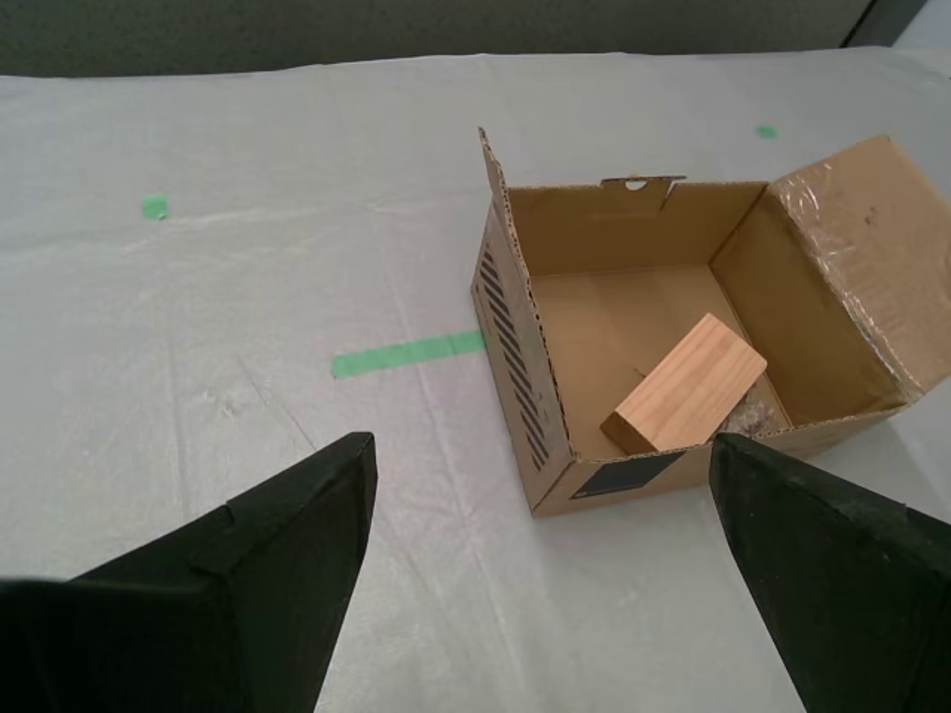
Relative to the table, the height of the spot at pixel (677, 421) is four centimetres.
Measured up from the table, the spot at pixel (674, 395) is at four centimetres.
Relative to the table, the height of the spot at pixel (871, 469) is zero centimetres.
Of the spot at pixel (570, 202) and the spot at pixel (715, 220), the spot at pixel (715, 220) is lower.
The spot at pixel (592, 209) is nine centimetres above the table.
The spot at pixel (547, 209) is nine centimetres above the table.
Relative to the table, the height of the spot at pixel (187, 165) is zero centimetres.
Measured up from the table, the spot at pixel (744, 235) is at six centimetres.
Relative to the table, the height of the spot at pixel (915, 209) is sixteen centimetres.
